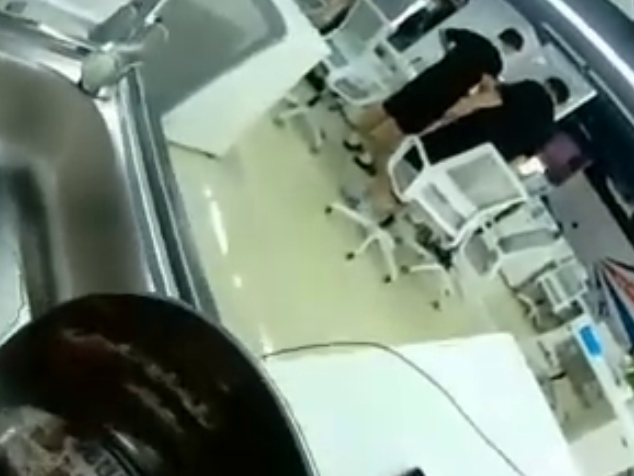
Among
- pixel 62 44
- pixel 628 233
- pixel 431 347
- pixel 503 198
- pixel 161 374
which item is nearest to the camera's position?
pixel 161 374

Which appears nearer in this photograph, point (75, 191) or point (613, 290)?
point (75, 191)

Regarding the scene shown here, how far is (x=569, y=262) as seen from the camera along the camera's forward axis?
4.56 meters

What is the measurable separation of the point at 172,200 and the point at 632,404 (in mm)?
4095

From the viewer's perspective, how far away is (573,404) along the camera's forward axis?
137.60 inches

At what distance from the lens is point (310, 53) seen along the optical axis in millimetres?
1853

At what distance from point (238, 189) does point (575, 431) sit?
2.92 m

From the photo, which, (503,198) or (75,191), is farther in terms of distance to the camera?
(503,198)

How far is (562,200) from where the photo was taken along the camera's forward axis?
16.096 feet

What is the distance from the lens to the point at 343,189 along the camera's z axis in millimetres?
3137

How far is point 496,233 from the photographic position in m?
3.06

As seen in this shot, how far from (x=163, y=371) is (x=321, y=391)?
1.222 feet

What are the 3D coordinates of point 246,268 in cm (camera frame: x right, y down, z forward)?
(-28.9, 12.2, 190.4)

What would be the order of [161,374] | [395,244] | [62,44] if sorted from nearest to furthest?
1. [161,374]
2. [62,44]
3. [395,244]

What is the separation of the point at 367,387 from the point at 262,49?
58.9cm

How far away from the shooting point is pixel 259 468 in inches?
5.09

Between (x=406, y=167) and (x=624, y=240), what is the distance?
367.6 cm

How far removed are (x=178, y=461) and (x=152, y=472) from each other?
14 millimetres

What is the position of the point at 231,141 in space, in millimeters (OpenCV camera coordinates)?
(-406, -467, 2166)

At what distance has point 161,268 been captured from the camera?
0.38 m

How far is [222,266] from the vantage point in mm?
1805

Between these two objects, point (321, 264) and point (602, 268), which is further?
point (602, 268)

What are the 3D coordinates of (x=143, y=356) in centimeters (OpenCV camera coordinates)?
(-6.1, 3.9, 15.1)
